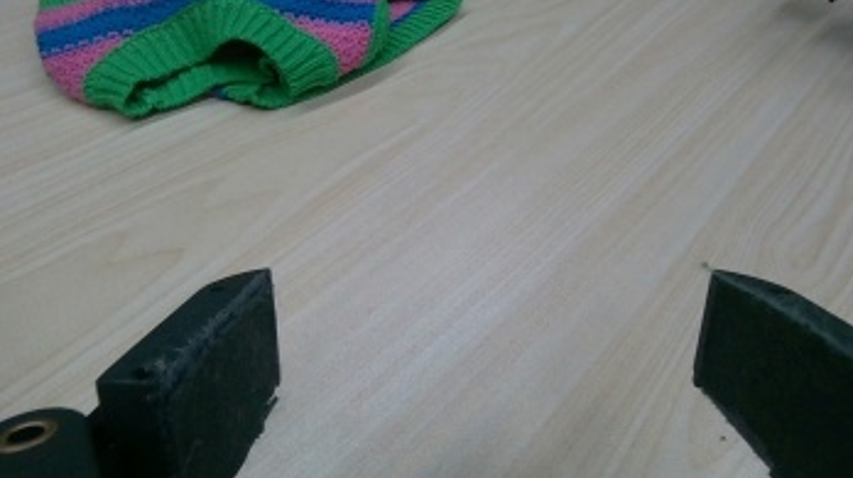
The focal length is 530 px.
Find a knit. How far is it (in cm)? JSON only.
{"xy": [158, 37], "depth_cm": 23.4}
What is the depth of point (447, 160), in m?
0.223
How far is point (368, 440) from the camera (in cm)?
14.7
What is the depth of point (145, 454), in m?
0.064
